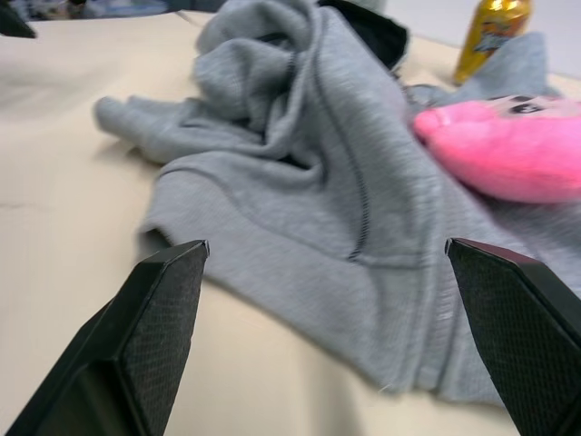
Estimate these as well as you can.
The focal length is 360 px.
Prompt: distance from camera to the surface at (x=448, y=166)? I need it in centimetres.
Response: It's 19.6 centimetres away.

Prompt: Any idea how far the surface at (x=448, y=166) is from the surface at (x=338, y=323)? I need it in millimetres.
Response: I'd say 110 millimetres.

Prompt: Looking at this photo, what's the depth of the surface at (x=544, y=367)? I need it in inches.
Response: Somewhere near 2.5 inches.

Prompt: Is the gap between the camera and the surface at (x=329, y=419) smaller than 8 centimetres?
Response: no

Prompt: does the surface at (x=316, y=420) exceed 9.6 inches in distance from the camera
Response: no

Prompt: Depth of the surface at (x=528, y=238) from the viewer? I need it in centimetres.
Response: It's 18.5 centimetres away.

